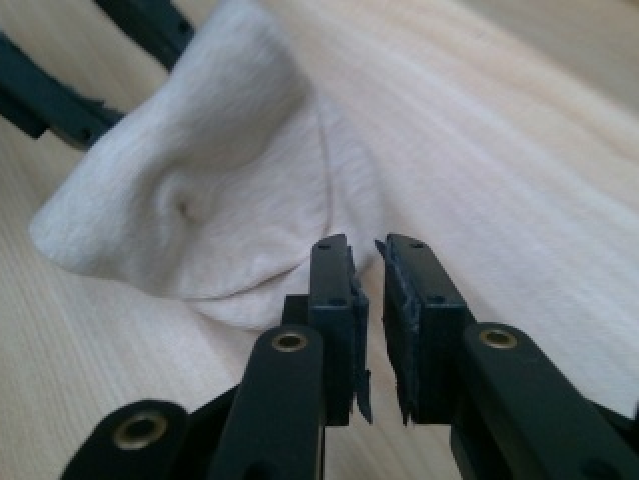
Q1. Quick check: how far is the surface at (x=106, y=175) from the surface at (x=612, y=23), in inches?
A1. 7.3in

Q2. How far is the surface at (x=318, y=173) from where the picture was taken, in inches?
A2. 4.5in

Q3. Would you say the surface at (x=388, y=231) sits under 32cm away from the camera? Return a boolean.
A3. true

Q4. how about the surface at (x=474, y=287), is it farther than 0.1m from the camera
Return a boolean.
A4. true

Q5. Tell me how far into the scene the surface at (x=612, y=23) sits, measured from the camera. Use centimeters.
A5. 16.2cm

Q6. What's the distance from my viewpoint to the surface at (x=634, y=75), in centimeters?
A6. 15.3cm

